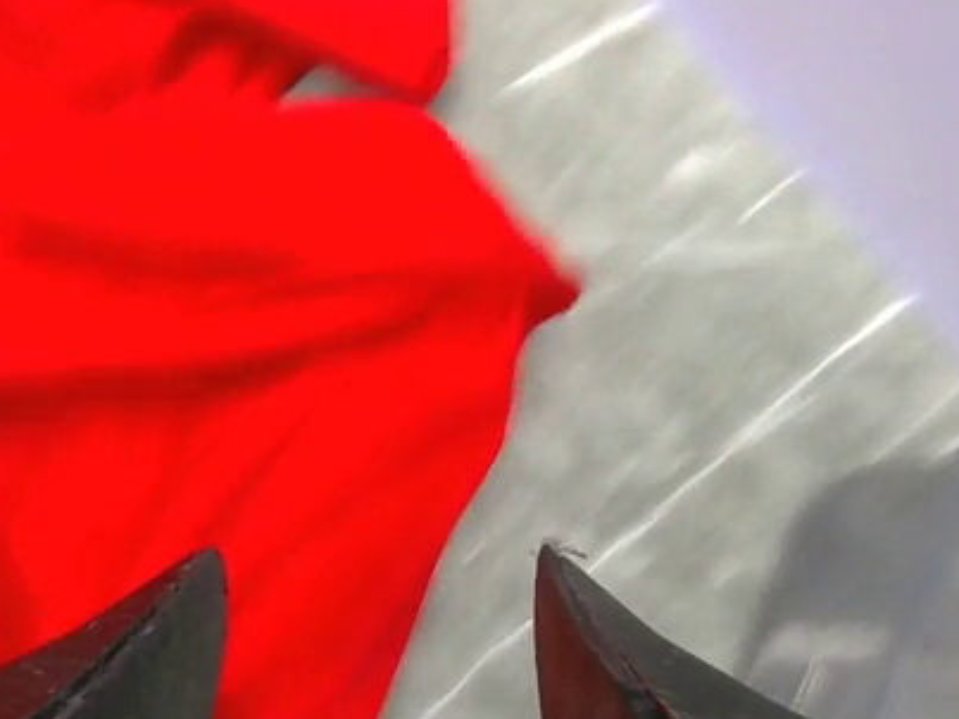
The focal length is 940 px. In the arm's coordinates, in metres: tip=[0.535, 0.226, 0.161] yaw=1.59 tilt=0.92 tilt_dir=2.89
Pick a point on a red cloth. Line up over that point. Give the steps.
Red cloth: pixel (22, 310)
Going straight down, the gripper lands at: (251, 524)
Error right in the image ≈ -0.060 m
Error up in the image ≈ 0.055 m
Image right, in the arm's axes = (cos(yaw), sin(yaw)) = (cos(1.59), sin(1.59)) = (-0.019, 1.000)
Image up, in the arm's axes = (-sin(yaw), cos(yaw)) = (-1.000, -0.019)
Move = error right * image right + error up * image up = -0.060 * (-0.019, 1.000) + 0.055 * (-1.000, -0.019) = (-0.054, -0.061) m
Goal = tip + move = (0.535, 0.226) + (-0.054, -0.061) = (0.481, 0.165) m
Distance to move = sqrt((-0.054)^2 + (-0.061)^2) = 0.081 m
Lined up before moving (within 0.02 m)? 0.081 >= 0.02, so no
